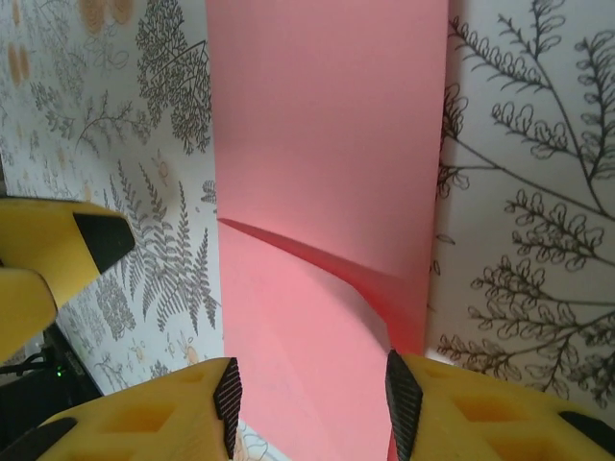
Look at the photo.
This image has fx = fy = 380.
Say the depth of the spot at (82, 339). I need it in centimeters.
Somewhere near 36.4 cm.
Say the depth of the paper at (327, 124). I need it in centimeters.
Looks like 11.3 cm.
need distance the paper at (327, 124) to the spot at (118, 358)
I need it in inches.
roughly 10.8 in
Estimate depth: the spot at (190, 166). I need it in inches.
Its depth is about 6.7 in.
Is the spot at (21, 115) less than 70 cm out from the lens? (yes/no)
Yes.
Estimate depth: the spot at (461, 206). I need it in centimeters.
It's roughly 9.0 cm from the lens.
